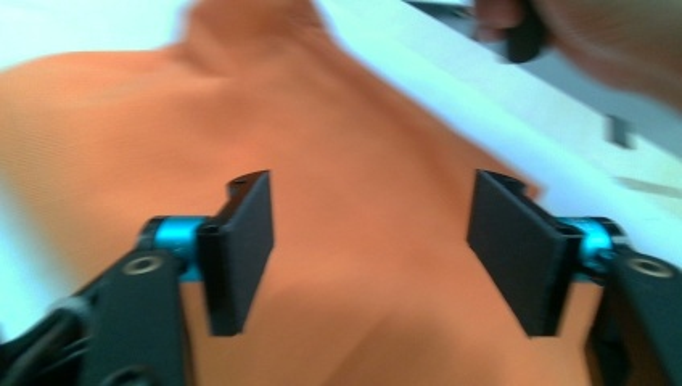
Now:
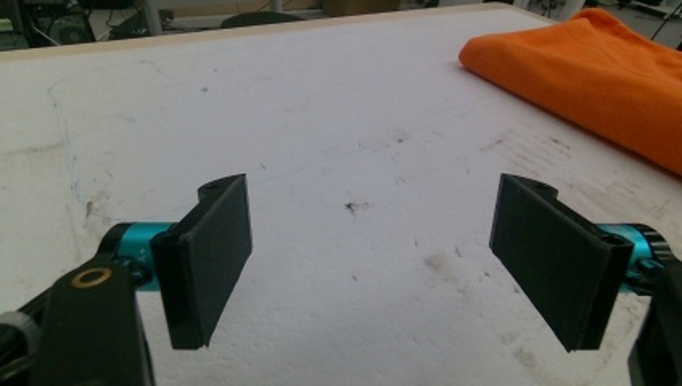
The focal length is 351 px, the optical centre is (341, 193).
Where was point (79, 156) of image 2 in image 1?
out of view
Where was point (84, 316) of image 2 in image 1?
on the gripper
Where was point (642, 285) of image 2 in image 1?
on the gripper
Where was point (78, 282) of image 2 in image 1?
on the gripper
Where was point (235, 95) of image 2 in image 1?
out of view
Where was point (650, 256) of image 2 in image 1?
on the gripper
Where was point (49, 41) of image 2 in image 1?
out of view
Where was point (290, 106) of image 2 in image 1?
out of view
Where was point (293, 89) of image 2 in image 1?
out of view
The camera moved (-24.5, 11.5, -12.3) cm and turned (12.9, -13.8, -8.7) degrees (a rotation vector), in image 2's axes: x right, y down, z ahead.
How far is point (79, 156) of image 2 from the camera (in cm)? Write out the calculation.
Match in image 1: out of view, so can't triangulate
Depth ~ 19.2 cm
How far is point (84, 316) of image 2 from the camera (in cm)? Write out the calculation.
Match in image 1: it moves with the camera, so can't triangulate
Depth ~ 5.5 cm
